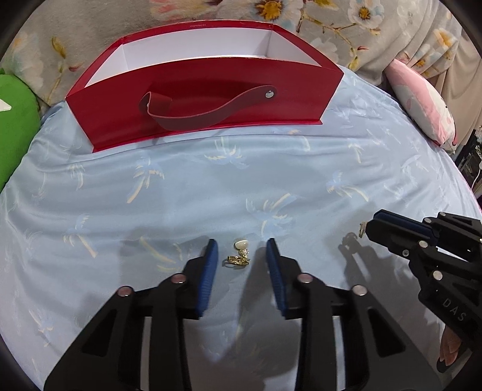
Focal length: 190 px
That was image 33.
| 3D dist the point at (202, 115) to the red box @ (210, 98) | 39 millimetres |
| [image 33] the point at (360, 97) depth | 353 millimetres |
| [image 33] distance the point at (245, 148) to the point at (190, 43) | 300 millimetres |
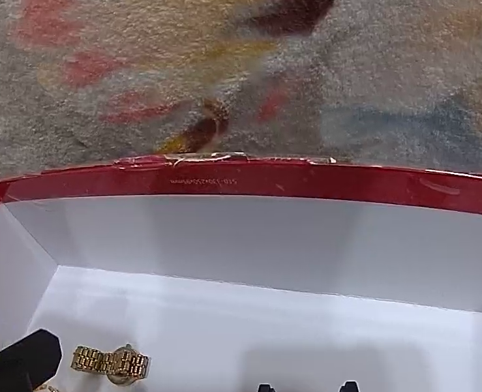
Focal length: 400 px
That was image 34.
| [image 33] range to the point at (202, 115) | 155 millimetres |
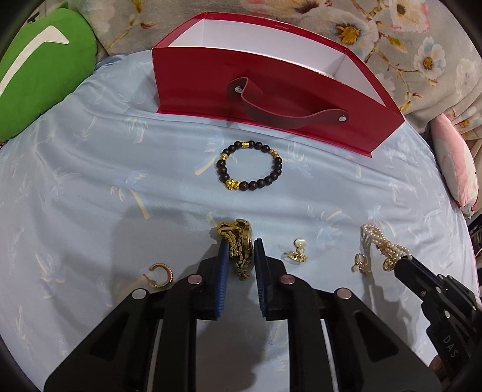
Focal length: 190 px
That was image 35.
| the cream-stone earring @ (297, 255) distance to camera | 136 millimetres |
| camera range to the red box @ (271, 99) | 184 millimetres |
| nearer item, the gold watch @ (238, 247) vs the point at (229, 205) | the gold watch @ (238, 247) |
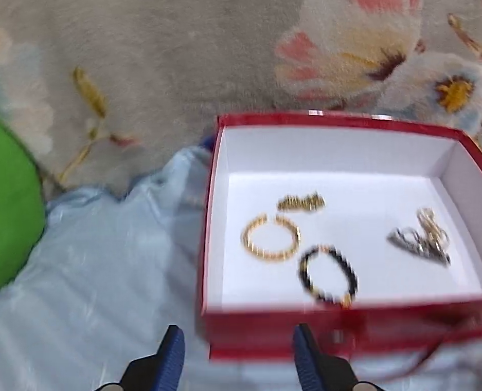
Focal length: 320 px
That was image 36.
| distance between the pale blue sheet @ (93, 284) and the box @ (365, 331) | 264 millimetres |
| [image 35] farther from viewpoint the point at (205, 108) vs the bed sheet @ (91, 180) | the point at (205, 108) |
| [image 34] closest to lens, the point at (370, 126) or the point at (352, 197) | the point at (352, 197) |
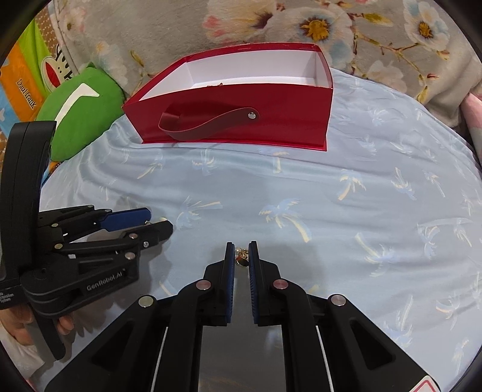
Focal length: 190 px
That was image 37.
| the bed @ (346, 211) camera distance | 167 millimetres |
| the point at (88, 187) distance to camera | 258 millimetres |
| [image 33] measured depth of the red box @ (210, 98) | 177 millimetres |
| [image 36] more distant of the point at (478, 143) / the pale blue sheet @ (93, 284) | the point at (478, 143) |
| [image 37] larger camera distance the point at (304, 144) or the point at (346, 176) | the point at (304, 144) |
